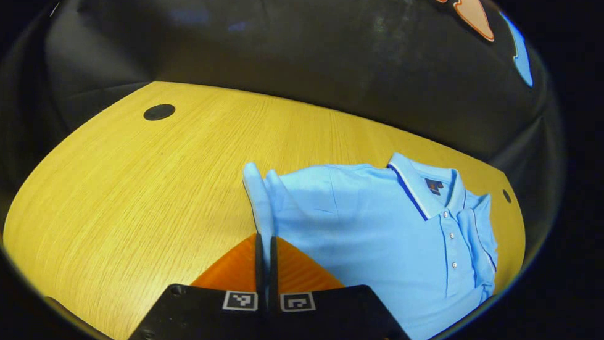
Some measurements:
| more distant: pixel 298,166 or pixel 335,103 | Pixel 335,103 |
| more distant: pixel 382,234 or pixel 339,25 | Pixel 339,25 |
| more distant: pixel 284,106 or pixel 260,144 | Pixel 284,106 |
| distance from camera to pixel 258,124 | 0.25 meters |
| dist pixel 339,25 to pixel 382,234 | 0.31 meters |
